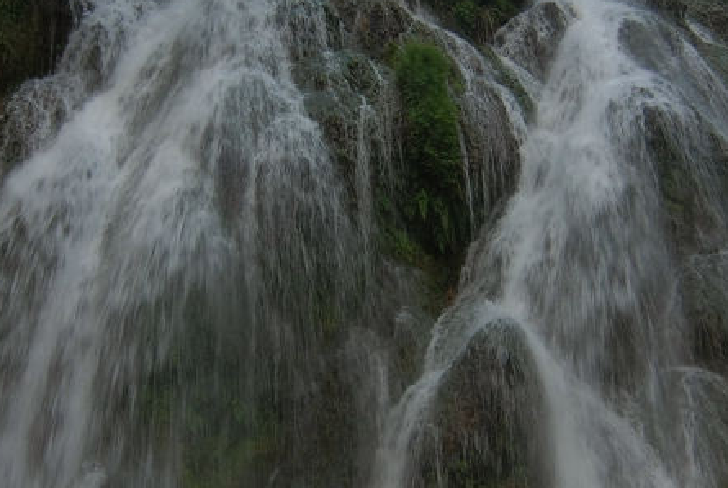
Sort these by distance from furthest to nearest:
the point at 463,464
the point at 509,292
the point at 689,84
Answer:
the point at 689,84 > the point at 509,292 > the point at 463,464

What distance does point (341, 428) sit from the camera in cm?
813

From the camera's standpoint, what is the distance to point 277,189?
9265 millimetres

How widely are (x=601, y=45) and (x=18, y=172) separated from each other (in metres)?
7.59

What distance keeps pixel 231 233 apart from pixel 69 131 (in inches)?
117

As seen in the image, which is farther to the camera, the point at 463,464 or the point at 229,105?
the point at 229,105

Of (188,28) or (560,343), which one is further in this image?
(188,28)

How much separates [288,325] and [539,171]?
3565 mm

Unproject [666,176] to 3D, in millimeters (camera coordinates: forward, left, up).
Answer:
(9635, -3248, 733)

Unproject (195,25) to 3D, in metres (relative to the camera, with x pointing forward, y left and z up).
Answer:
(11.68, 2.15, 2.81)

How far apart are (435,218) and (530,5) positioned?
5.59m

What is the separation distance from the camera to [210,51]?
11239 millimetres

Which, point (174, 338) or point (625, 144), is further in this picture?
point (625, 144)

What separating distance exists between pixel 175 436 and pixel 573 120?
6.04m

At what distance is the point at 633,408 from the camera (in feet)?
26.2

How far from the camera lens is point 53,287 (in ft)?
29.3

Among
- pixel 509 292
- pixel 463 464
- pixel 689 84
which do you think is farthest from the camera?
pixel 689 84

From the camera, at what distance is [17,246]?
9.31 metres

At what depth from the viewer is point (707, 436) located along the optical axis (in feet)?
24.6

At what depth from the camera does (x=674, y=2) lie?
14104 millimetres

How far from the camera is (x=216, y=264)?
8.67 metres

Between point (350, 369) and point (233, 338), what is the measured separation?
111 cm

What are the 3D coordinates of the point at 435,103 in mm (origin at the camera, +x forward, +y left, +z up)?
(10154, -815, 1577)
